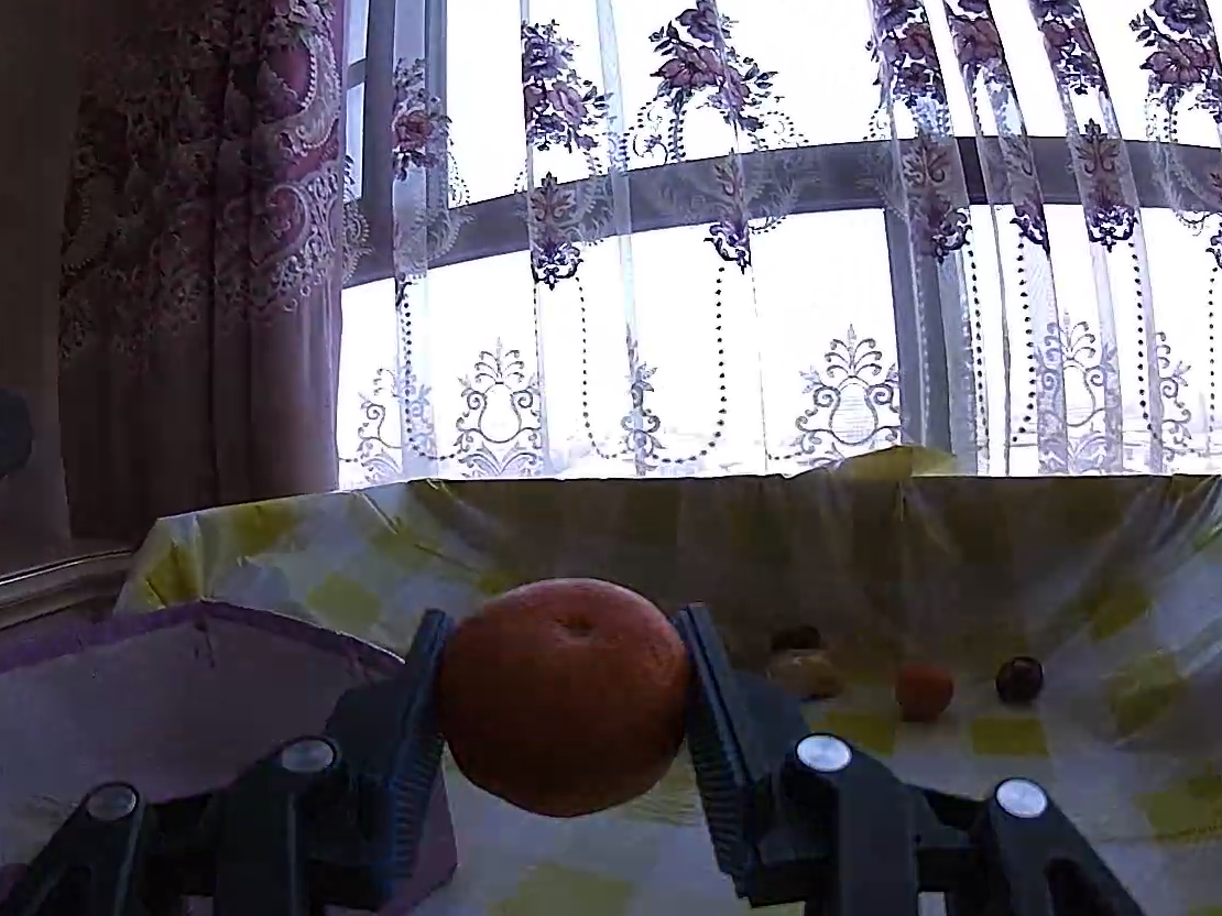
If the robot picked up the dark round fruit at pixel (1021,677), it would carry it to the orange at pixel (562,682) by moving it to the left in the frame.
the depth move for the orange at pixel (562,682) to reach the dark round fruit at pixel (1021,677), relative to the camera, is farther
